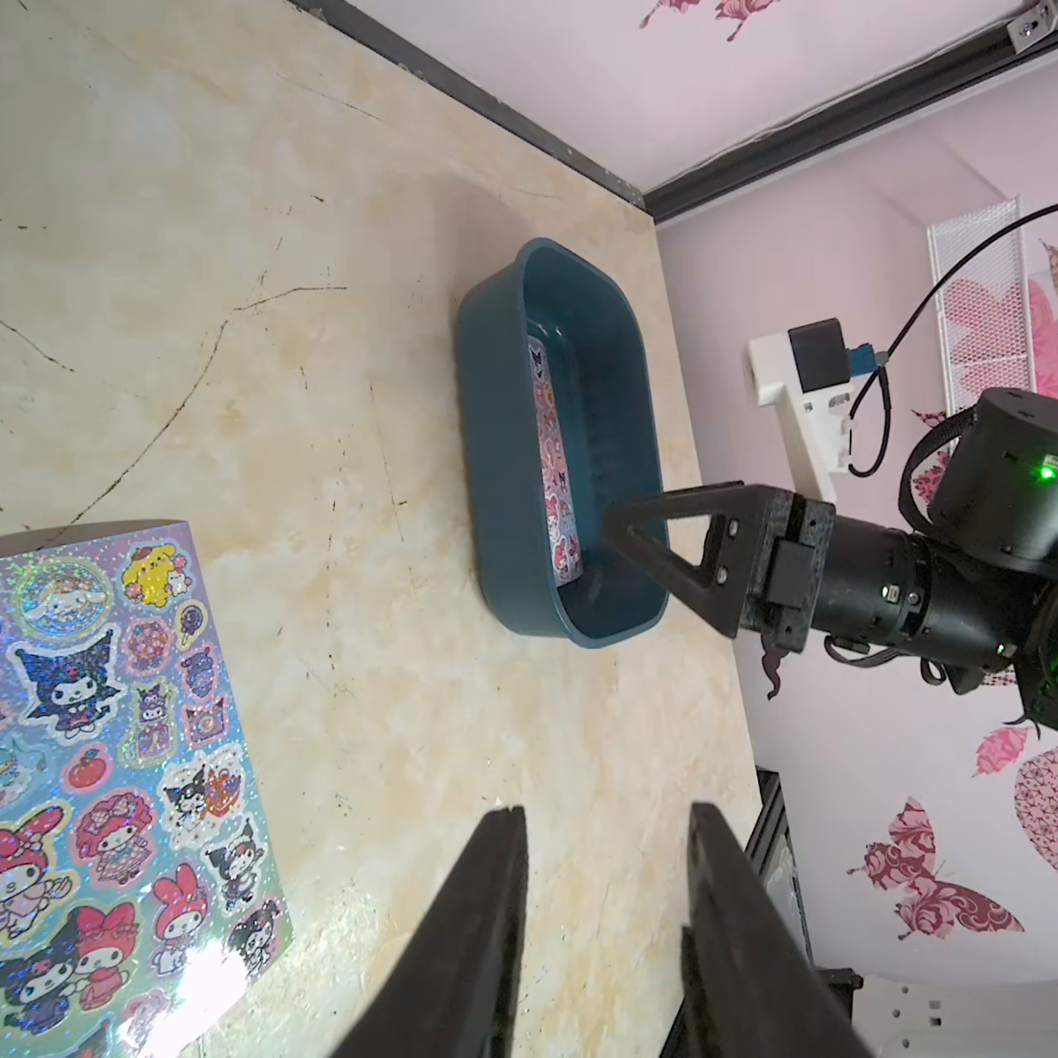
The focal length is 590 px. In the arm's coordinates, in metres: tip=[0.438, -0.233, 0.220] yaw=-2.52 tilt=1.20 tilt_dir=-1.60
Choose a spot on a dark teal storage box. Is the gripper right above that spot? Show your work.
Dark teal storage box: pixel (555, 299)
Going straight down, the gripper lands at: (89, 794)
Gap right in the image: about 0.196 m
Gap up in the image: about 0.305 m
Image right, in the arm's axes = (cos(yaw), sin(yaw)) = (cos(-2.52), sin(-2.52)) = (-0.813, -0.582)
Image up, in the arm's axes = (-sin(yaw), cos(yaw)) = (0.582, -0.813)
Move = gap right * image right + gap up * image up = 0.196 * (-0.813, -0.582) + 0.305 * (0.582, -0.813) = (0.018, -0.362) m
Goal = tip + move = (0.438, -0.233) + (0.018, -0.362) = (0.456, -0.595) m
Distance to move = sqrt(0.018^2 + (-0.362)^2) = 0.362 m
Lined up (within 0.02 m)? 0.362 >= 0.02, so no
